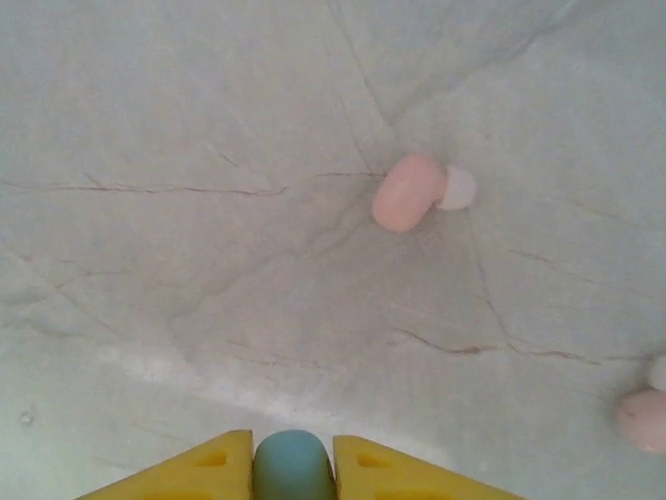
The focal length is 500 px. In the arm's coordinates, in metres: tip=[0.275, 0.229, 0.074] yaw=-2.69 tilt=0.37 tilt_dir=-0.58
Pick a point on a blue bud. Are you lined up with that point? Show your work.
Blue bud: at (294, 490)
Going straight down, the gripper lands at: (294, 461)
Offset right in the image ≈ 0.003 m
Offset up in the image ≈ 0.001 m
Image right, in the arm's axes = (cos(yaw), sin(yaw)) = (cos(-2.69), sin(-2.69)) = (-0.900, -0.436)
Image up, in the arm's axes = (-sin(yaw), cos(yaw)) = (0.436, -0.900)
Move = offset right × image right + offset up × image up = 0.003 × (-0.900, -0.436) + 0.001 × (0.436, -0.900) = (-0.002, -0.002) m
Goal = tip + move = (0.275, 0.229) + (-0.002, -0.002) = (0.273, 0.227) m
Distance to move = √((-0.002)² + (-0.002)²) = 0.003 m
Lined up (within 0.02 m)? 0.003 < 0.02, so yes
